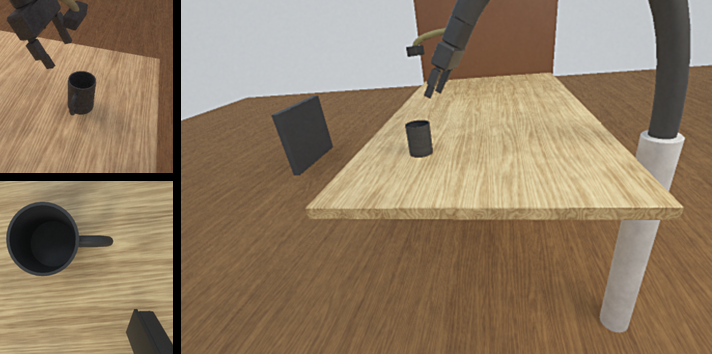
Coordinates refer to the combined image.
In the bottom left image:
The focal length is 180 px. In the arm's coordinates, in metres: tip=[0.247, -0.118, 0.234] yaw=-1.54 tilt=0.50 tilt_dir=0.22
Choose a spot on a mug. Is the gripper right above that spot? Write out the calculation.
Mug: at (47, 239)
Going straight down, the gripper lands at: (66, 278)
Error right in the image ≈ -0.027 m
Error up in the image ≈ 0.052 m
Image right, in the arm's axes = (cos(yaw), sin(yaw)) = (cos(-1.54), sin(-1.54)) = (0.031, -1.000)
Image up, in the arm's axes = (-sin(yaw), cos(yaw)) = (1.000, 0.031)
Move = error right × image right + error up × image up = -0.027 × (0.031, -1.000) + 0.052 × (1.000, 0.031) = (0.051, 0.029) m
Goal = tip + move = (0.247, -0.118) + (0.051, 0.029) = (0.298, -0.089) m
Length of the move = √(0.051² + 0.029²) = 0.059 m
Lined up (within 0.02 m)? 0.059 ≥ 0.02, so no
